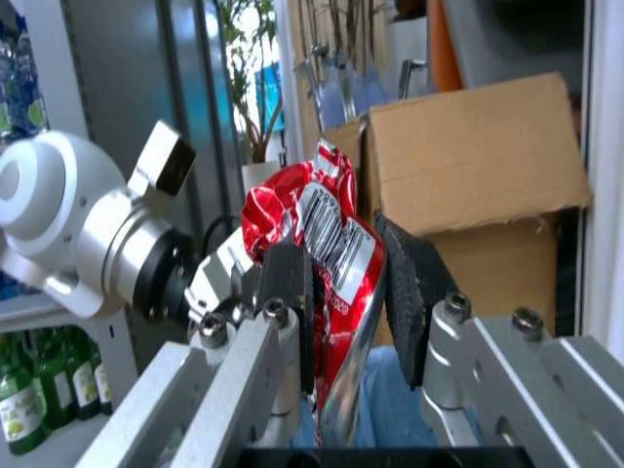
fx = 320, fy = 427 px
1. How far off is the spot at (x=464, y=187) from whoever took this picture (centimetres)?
49.3cm
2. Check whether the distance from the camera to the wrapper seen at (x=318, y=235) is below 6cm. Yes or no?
no
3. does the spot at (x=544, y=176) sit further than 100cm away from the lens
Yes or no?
no
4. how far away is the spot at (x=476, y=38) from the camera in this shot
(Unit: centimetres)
75.6cm
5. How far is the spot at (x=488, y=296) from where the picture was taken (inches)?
22.6in
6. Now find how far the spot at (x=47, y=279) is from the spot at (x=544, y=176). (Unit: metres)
0.644m
